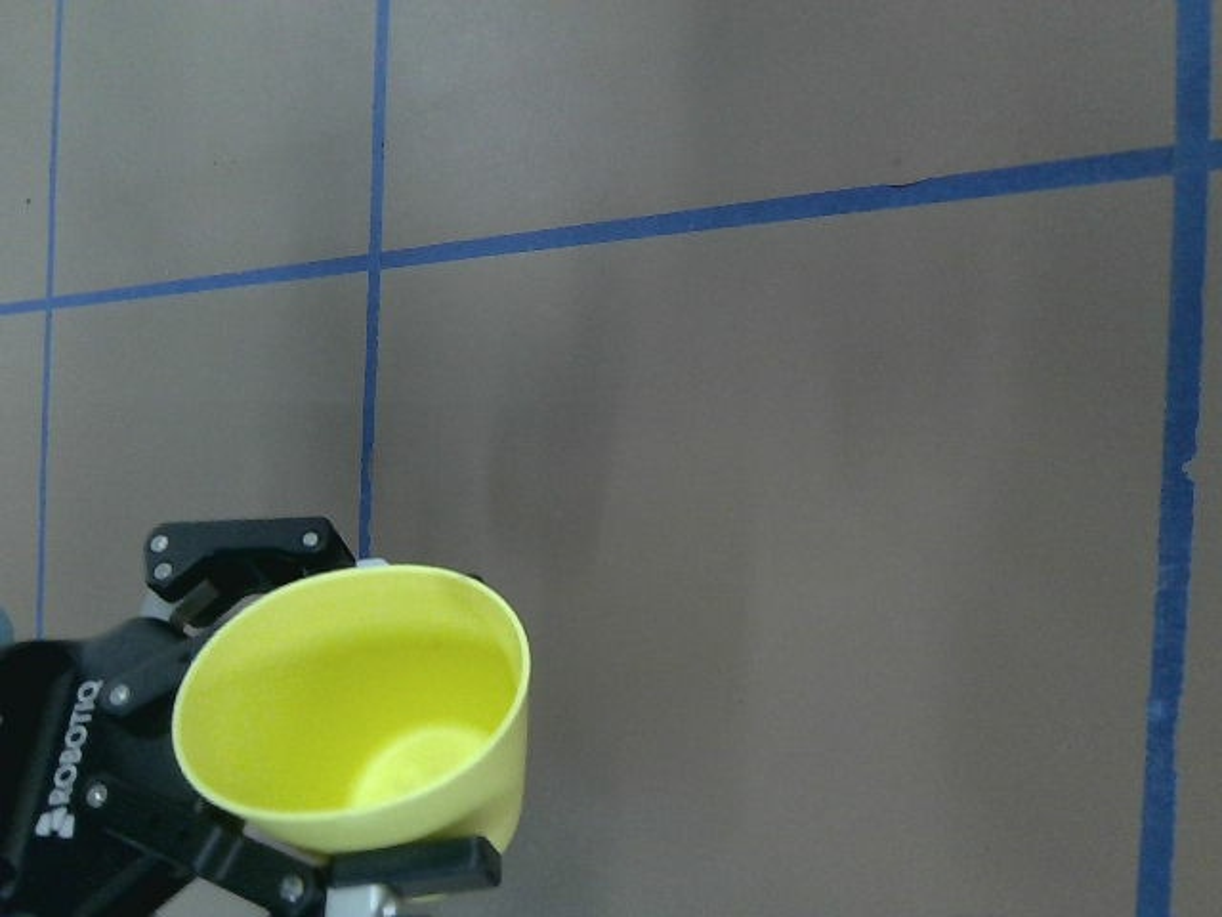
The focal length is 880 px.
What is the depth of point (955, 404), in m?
0.335
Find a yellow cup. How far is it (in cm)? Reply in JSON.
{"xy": [350, 717], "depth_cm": 27.2}
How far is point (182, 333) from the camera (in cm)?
62.9
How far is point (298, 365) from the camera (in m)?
0.555
